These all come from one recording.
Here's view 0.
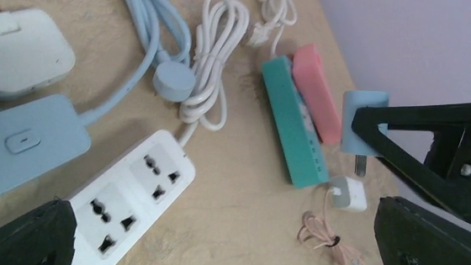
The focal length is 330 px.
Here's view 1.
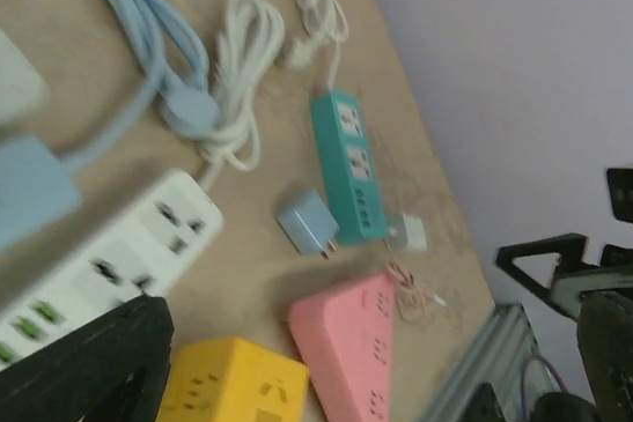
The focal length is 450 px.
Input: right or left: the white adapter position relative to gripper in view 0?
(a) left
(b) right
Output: (a)
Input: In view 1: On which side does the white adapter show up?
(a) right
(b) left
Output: (b)
